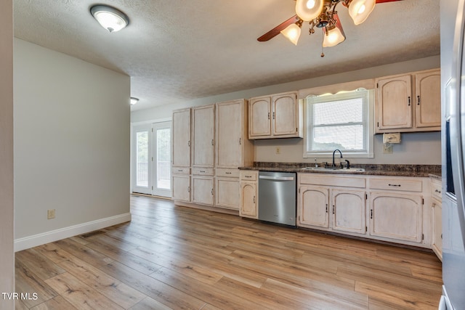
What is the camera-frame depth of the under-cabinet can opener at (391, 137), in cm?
300.4
